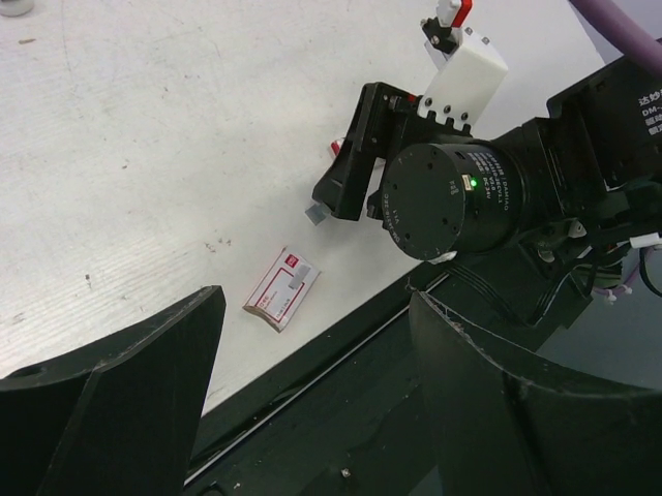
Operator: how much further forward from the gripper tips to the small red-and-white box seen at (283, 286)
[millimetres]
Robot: 122 millimetres
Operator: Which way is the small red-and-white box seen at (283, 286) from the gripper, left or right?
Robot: left
